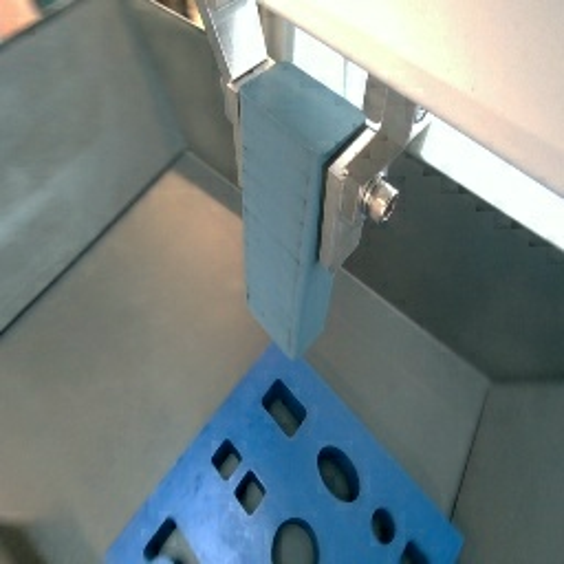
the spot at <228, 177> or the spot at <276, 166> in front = The spot at <276, 166>.
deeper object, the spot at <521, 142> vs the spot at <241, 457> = The spot at <241, 457>.
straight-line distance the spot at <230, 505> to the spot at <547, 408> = 0.327 meters.
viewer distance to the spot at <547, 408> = 0.349 meters.
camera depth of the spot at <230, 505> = 0.317 meters.
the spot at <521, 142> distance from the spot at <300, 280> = 0.087 meters.
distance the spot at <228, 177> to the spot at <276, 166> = 0.448 meters.
